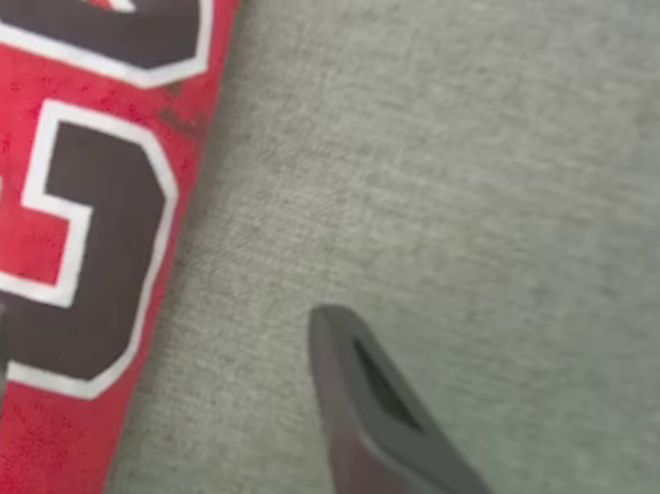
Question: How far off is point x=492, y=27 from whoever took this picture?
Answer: 15.1 cm

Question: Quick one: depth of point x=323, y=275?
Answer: 14.3 cm

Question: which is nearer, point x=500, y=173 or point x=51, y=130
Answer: point x=51, y=130

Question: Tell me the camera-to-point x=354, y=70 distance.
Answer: 14.8 cm

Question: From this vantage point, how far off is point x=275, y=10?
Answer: 14.9 cm

